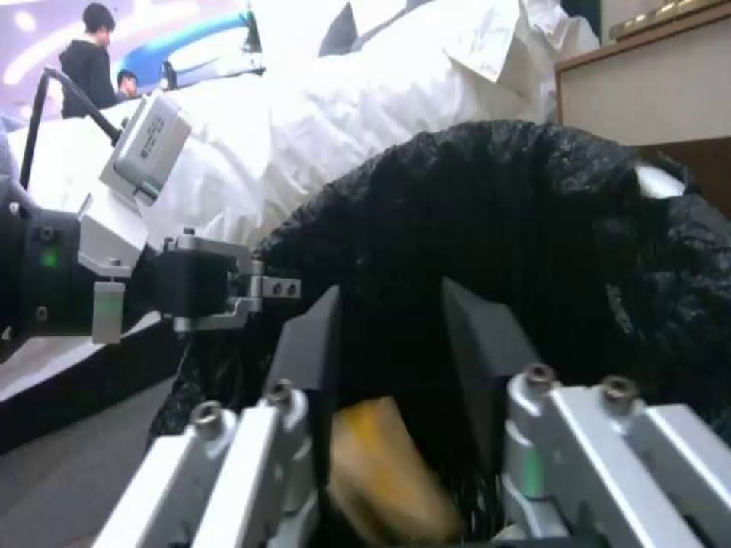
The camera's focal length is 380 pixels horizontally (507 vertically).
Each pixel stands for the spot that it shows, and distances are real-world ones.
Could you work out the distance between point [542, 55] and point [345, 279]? about 97.2 cm
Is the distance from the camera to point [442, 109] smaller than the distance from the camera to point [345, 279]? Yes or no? no
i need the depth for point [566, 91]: about 87.8 cm
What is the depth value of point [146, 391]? about 67.7 cm
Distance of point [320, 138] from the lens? about 70.8 cm
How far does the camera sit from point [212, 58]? about 367.6 cm
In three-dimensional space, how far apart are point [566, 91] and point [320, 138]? about 60.2 cm
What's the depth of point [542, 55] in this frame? about 98.5 cm
